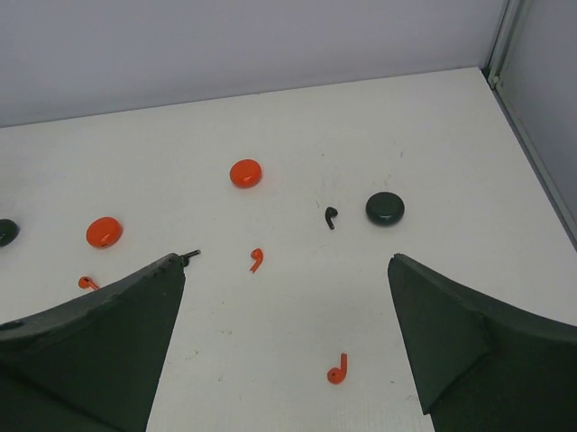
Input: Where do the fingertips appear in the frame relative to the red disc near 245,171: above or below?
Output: The fingertips appear below the red disc near 245,171 in the frame.
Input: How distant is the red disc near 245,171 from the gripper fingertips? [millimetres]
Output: 395 millimetres away.
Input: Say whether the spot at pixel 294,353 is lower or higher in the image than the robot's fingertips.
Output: In the image, the spot at pixel 294,353 appears lower than the robot's fingertips.
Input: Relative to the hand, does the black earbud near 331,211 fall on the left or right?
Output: Should be right.
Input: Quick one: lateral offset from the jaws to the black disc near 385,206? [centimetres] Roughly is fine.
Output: Around 12 centimetres right.
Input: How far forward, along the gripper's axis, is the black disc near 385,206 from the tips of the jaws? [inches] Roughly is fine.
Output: About 9 inches.
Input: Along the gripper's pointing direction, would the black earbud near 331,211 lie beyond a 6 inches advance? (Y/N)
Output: Y
